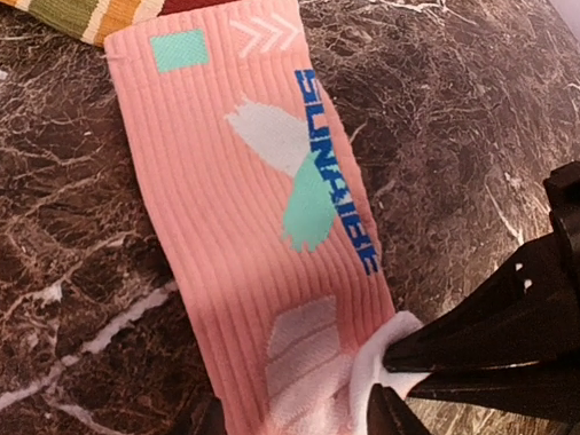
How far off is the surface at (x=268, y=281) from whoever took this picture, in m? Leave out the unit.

0.150

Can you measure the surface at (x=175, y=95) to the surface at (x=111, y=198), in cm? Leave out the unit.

5.1

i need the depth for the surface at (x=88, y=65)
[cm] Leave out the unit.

15.7

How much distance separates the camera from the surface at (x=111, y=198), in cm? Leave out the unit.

14.6

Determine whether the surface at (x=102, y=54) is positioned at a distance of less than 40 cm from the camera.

yes

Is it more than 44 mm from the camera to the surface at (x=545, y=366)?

yes

